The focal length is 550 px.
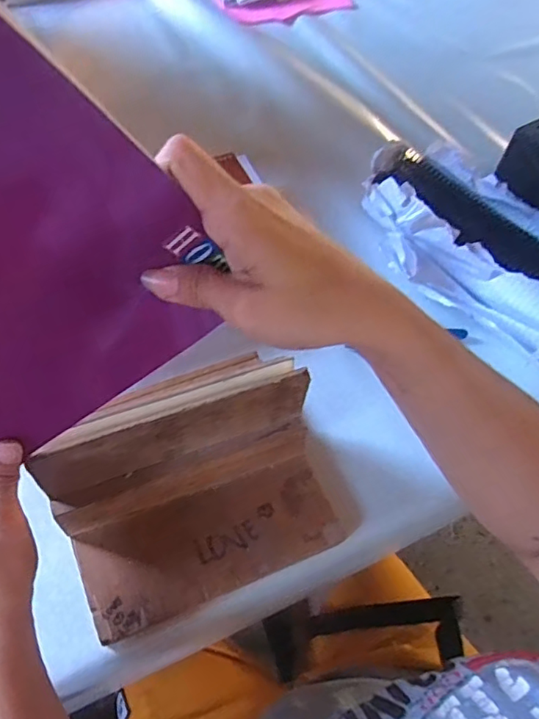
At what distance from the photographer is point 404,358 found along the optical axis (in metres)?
0.26

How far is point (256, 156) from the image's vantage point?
0.74m

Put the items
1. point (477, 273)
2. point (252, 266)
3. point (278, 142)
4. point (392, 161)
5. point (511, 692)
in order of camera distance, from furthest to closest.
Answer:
point (278, 142)
point (392, 161)
point (477, 273)
point (511, 692)
point (252, 266)

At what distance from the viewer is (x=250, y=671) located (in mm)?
546

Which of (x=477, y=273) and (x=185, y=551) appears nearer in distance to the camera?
(x=185, y=551)

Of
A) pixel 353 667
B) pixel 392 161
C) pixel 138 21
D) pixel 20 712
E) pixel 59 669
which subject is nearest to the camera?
pixel 20 712

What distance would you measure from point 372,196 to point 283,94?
0.840 ft

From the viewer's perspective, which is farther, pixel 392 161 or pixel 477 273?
pixel 392 161

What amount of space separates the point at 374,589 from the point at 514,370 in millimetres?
300

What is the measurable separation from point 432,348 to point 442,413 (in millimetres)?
37

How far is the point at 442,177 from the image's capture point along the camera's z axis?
666mm

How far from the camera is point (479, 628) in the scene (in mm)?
1174

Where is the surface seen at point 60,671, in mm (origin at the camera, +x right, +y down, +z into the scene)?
(-159, 237, 391)

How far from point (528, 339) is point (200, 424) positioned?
33.9cm

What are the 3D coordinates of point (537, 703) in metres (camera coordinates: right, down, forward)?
(0.125, 0.161, 0.251)

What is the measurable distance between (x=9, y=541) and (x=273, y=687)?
34.4 centimetres

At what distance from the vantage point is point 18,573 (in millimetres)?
314

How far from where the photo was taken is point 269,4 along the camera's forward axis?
0.90 meters

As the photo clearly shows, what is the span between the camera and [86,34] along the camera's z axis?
33.74 inches

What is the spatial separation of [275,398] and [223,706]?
0.32 m

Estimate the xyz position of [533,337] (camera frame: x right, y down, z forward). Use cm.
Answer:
(25.0, -1.9, 53.5)

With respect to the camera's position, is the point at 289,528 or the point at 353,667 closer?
the point at 289,528

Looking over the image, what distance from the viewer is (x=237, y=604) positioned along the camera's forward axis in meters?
0.45
